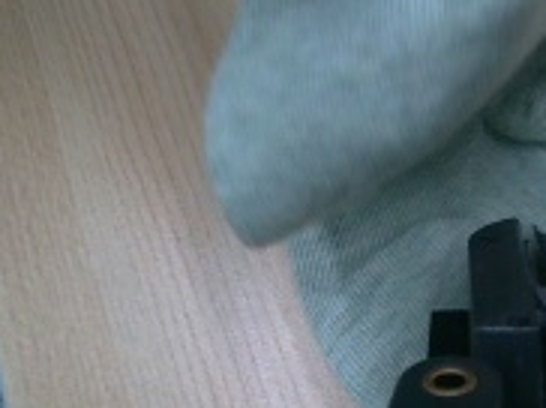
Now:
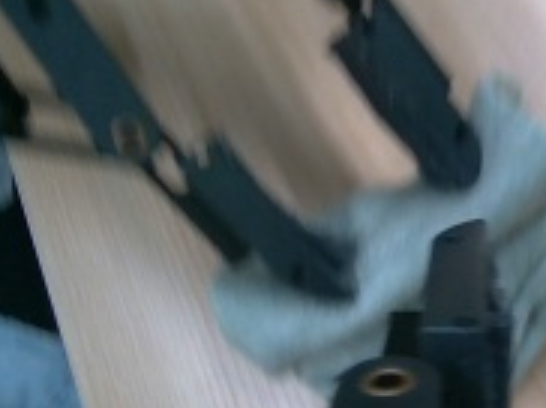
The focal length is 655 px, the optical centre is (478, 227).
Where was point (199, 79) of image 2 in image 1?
[214, 43]
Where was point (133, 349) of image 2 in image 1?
out of view
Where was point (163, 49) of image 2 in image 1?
out of view
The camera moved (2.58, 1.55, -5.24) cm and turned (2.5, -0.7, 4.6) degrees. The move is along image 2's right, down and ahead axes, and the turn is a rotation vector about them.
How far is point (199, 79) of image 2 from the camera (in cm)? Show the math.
Same point in image 1: (214, 43)
Lens distortion: small
Corrected for the turn = (214, 43) rotated by (-2.5, 0.7, -4.6) degrees = (213, 95)
Shift in y = 95 - 79 = 16 px
Pixels from centre = 95 - 227 = -132 px
Depth = (focal length * move down - pixels from centre * move ahead) / shift = (655 * 1.55 - (-132) * (-5.24)) / 16 = (1015.25 - 691.68) / 16 = 323.57 / 16 = 20.2 cm
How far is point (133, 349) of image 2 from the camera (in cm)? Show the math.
Same point in image 1: out of view, so can't triangulate
Depth ~ 16.6 cm
